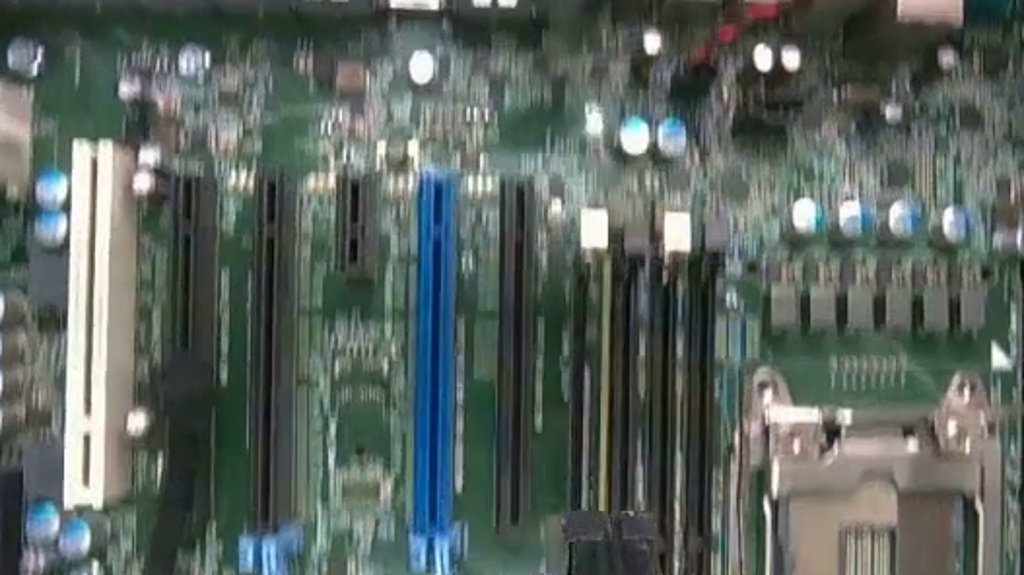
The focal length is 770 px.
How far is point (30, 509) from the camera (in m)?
0.188
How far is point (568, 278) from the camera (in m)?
0.202
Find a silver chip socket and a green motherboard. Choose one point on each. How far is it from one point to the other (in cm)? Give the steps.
Silver chip socket: pixel (871, 506), depth ≈ 20.4 cm
Green motherboard: pixel (521, 315), depth ≈ 19.8 cm
Difference across the image ≈ 10.7 cm
Depth difference = 20.4 − 19.8 = 0.6 cm
Straight-line distance = √(difference across the image² + depth difference²) = √(10.7² + 0.6²) = 10.7 cm
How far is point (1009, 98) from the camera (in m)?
0.213
